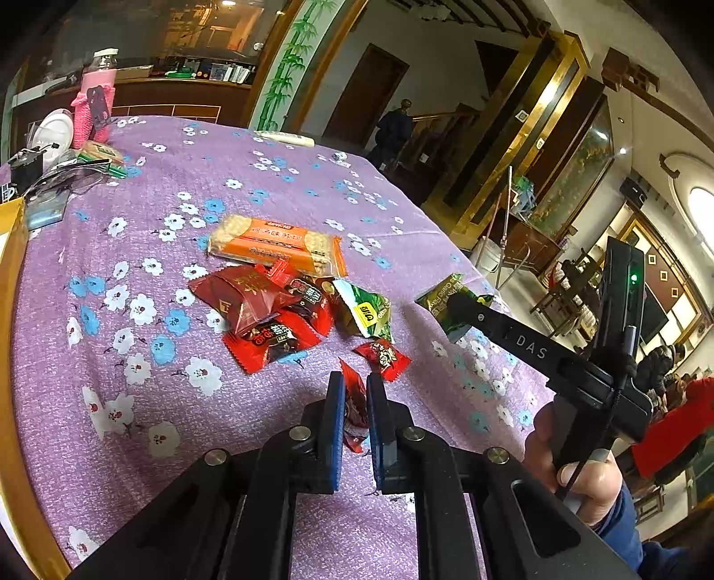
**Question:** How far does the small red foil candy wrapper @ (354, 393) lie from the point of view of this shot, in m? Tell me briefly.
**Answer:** From the lens, the small red foil candy wrapper @ (354, 393) is about 0.175 m away.

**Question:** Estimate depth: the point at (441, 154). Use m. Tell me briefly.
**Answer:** The point at (441, 154) lies at roughly 2.941 m from the camera.

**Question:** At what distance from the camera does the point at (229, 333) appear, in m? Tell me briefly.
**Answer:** The z-distance from the camera to the point at (229, 333) is 0.171 m.

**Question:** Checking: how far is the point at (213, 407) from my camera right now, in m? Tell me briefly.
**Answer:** The point at (213, 407) lies at roughly 0.136 m from the camera.

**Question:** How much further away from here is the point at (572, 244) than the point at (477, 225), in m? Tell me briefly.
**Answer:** The range offset of the point at (572, 244) beyond the point at (477, 225) is 1.099 m.

